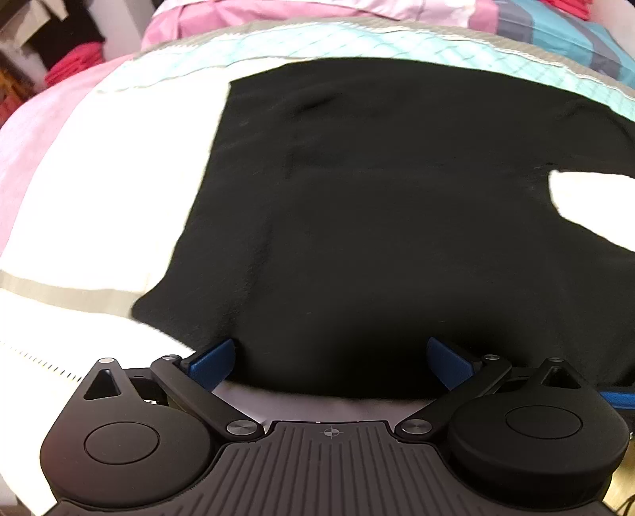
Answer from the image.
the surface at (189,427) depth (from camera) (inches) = 2.3
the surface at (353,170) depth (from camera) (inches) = 8.0
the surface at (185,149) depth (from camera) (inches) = 9.1
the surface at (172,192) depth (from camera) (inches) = 8.3
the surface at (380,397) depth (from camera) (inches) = 5.4
